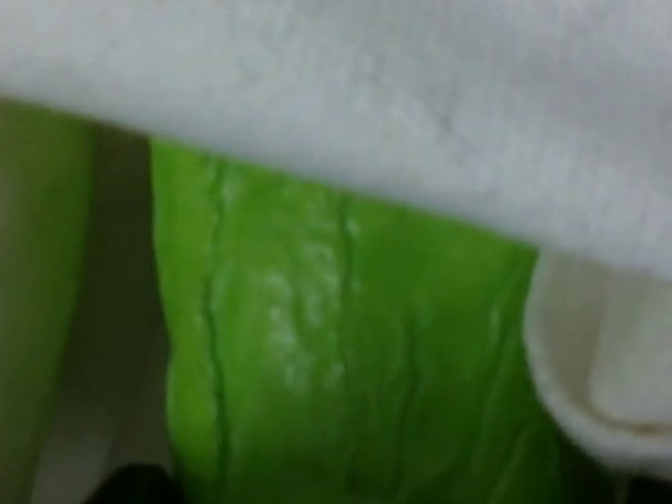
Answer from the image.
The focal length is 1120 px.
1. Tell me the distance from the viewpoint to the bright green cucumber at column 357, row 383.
About 95 mm
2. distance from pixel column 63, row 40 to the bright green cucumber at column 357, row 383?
About 39 mm
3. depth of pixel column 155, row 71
About 74 mm
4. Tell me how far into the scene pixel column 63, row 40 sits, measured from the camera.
About 73 mm
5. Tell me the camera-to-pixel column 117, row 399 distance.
About 147 mm
